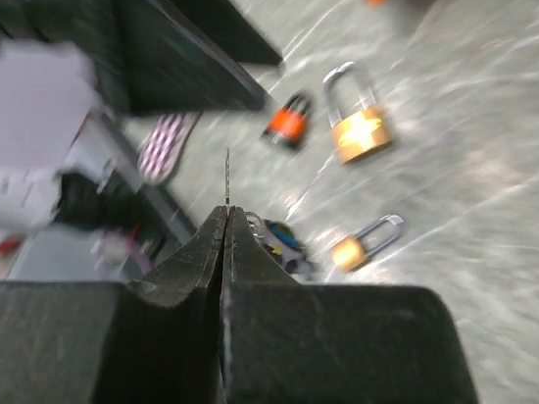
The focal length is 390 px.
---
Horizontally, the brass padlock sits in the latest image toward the right.
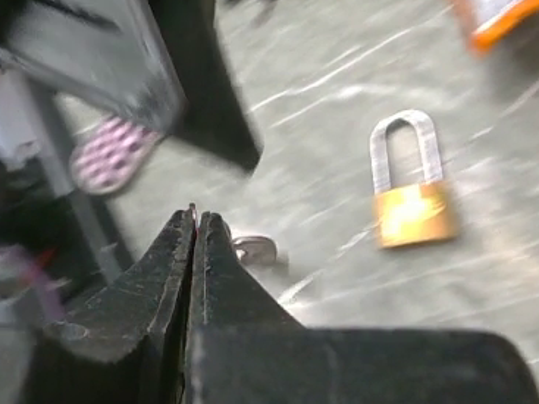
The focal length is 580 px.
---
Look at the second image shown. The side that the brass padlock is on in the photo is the right.
